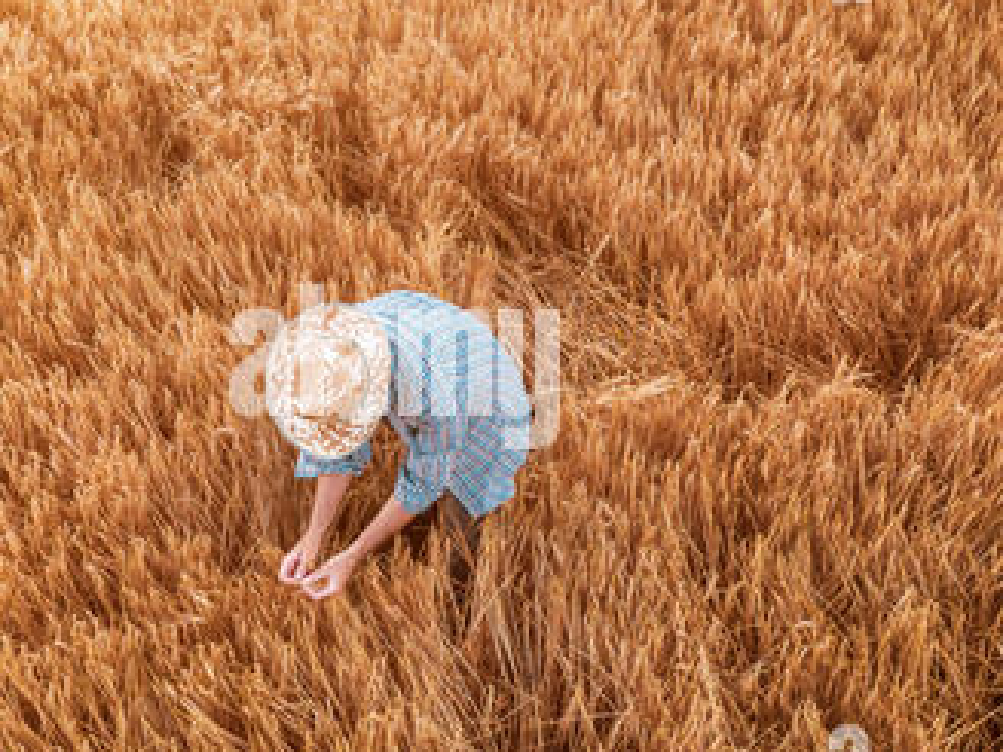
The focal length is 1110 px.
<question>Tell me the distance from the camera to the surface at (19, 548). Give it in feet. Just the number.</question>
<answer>9.8</answer>
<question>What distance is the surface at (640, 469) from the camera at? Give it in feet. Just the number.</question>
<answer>10.1</answer>
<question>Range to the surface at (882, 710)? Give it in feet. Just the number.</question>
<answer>8.5</answer>
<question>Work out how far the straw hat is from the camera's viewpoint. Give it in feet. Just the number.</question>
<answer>7.8</answer>
